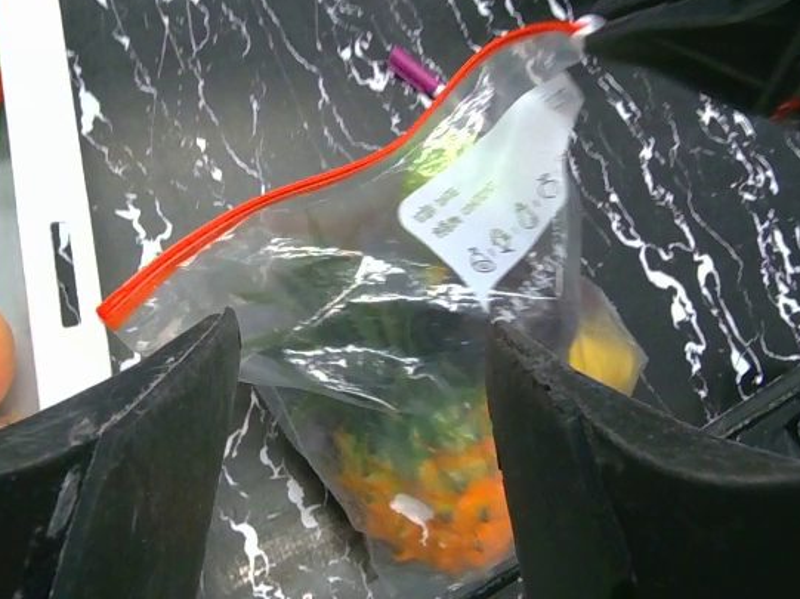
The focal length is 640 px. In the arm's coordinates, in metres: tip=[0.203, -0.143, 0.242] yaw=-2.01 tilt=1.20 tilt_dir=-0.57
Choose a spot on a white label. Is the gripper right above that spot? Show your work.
White label: at (481, 210)
Going straight down, the gripper lands at: (277, 376)
Error right in the picture ≈ 0.074 m
Error up in the picture ≈ 0.066 m
Picture right, in the arm's axes = (cos(yaw), sin(yaw)) = (cos(-2.01), sin(-2.01)) = (-0.425, -0.905)
Picture up, in the arm's axes = (-sin(yaw), cos(yaw)) = (0.905, -0.425)
Move = error right × picture right + error up × picture up = 0.074 × (-0.425, -0.905) + 0.066 × (0.905, -0.425) = (0.028, -0.095) m
New position = tip + move = (0.203, -0.143) + (0.028, -0.095) = (0.231, -0.238) m
Distance to move = √(0.028² + (-0.095)²) = 0.099 m
Lined up (within 0.02 m)? 0.099 ≥ 0.02, so no
